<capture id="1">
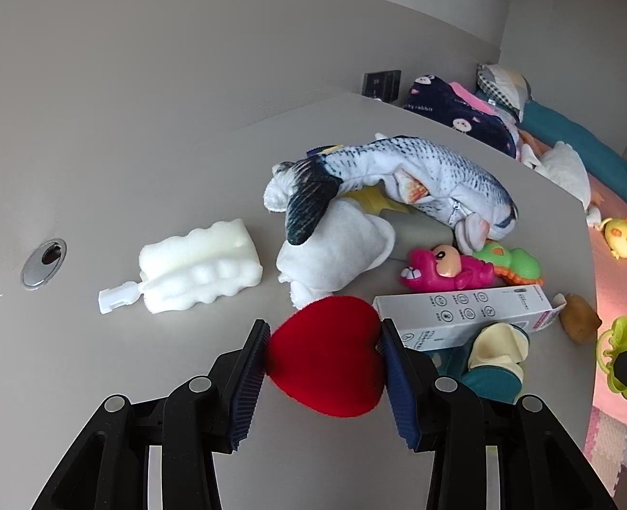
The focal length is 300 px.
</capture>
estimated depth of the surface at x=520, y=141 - 95 cm
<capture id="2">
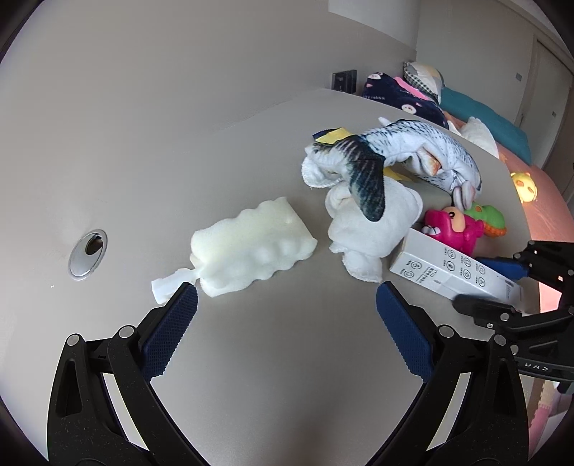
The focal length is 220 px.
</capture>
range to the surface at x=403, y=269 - 15 cm
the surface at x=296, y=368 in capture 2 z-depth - 11 cm
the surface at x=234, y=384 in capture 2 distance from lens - 11 cm
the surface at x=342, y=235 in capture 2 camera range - 14 cm
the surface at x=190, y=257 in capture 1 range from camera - 18 cm
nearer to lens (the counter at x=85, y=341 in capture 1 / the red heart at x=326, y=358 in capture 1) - the red heart
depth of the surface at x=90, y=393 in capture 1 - 13 cm
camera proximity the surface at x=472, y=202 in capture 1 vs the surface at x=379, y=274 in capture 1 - the surface at x=472, y=202 in capture 1
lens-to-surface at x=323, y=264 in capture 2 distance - 16 cm
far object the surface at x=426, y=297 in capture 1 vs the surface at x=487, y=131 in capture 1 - the surface at x=487, y=131 in capture 1
